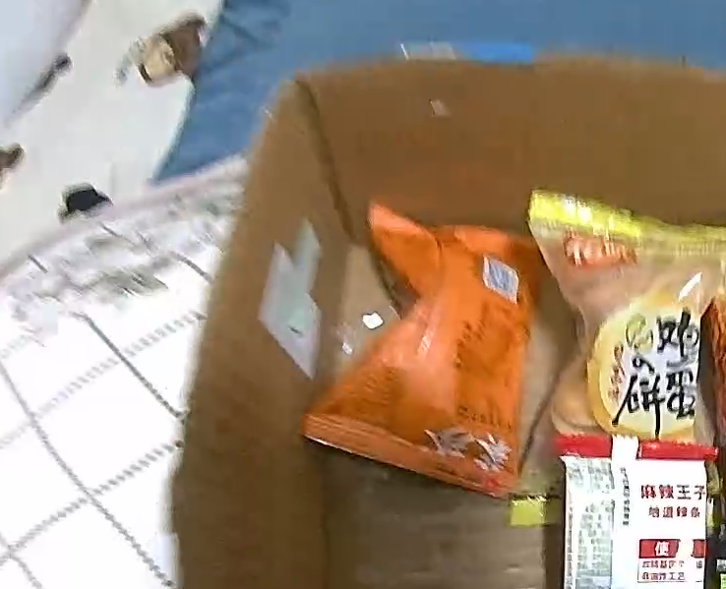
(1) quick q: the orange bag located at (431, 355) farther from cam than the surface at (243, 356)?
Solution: Yep.
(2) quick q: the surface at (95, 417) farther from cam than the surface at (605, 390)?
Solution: Yep.
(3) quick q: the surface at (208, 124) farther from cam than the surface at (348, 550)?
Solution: Yep.
